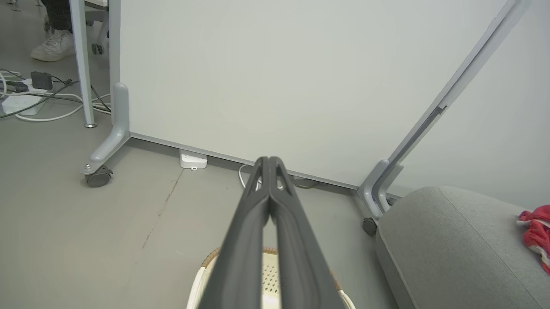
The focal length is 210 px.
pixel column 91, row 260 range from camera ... 44.6 centimeters
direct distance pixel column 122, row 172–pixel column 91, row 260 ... 28.5 centimeters
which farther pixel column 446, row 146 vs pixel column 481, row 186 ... pixel column 481, row 186
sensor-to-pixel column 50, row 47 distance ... 105.1 centimeters
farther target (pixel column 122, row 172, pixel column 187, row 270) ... pixel column 122, row 172
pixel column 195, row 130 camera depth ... 71.0 centimeters
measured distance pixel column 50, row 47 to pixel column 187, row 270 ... 140.6 centimeters
